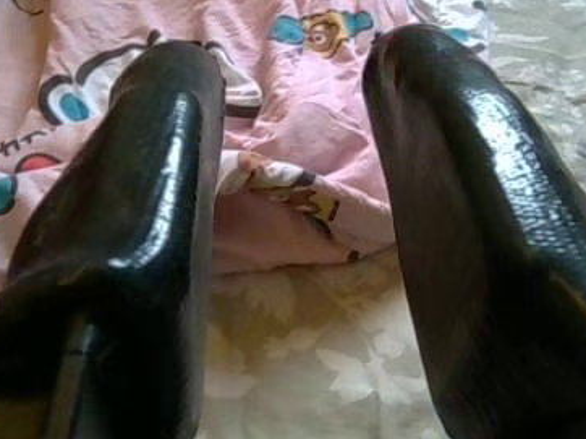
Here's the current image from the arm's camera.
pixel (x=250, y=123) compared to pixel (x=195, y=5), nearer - Pixel (x=250, y=123).
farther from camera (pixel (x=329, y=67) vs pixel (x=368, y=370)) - Pixel (x=329, y=67).
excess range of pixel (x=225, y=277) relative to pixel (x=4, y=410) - 0.377 metres.
